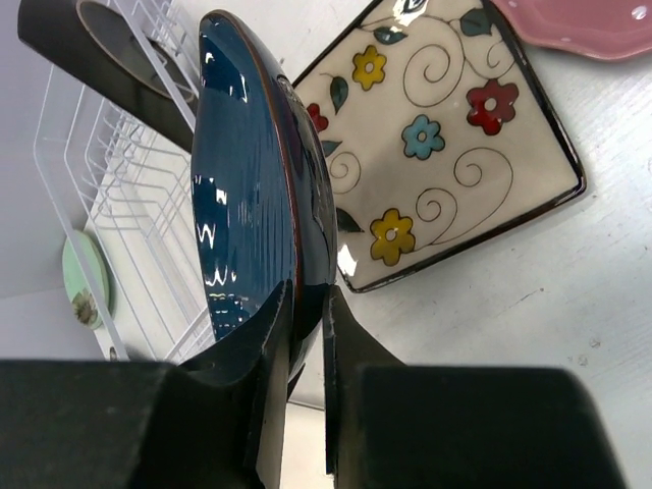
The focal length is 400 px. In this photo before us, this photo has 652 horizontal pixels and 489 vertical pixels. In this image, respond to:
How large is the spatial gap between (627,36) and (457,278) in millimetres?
189

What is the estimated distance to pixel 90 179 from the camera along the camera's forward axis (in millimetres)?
712

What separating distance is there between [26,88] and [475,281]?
0.615 m

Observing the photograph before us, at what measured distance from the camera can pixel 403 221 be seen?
341 mm

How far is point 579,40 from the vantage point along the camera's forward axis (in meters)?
0.241

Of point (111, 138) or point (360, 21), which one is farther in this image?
point (111, 138)

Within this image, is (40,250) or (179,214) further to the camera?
(40,250)

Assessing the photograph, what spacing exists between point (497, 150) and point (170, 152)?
17.48 inches

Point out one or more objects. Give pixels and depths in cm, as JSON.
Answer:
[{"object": "pink plate", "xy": [591, 20], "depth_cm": 24.1}, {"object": "patterned square plate", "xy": [438, 153], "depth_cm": 31.4}]

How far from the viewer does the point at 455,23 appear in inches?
11.42

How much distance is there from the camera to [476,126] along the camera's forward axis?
0.293 metres

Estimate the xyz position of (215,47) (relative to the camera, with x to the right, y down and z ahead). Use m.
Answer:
(-0.053, -0.098, 0.190)

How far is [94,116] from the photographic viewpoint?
0.615 m

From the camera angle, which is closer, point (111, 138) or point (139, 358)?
point (111, 138)

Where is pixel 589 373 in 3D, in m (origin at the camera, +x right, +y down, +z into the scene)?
(0.184, 0.086, 0.276)

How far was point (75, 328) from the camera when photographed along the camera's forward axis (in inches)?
33.86

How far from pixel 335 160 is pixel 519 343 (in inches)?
8.70

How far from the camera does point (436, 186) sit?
319 millimetres
